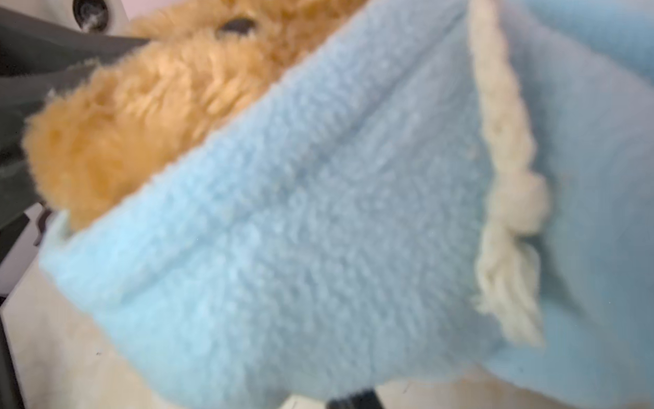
### Range to the surface at [99, 155]? Reply in plain English.
About 55 mm.

### From the camera's point of view, which is nearer: the surface at [66, 38] or the surface at [175, 226]? Reply in plain English.
That's the surface at [175, 226].

### Range to the surface at [472, 151]? Reply in plain English.
Somewhere near 55 mm.

### camera to the surface at [7, 142] distance pls
Reply in plain English.
Around 66 mm.

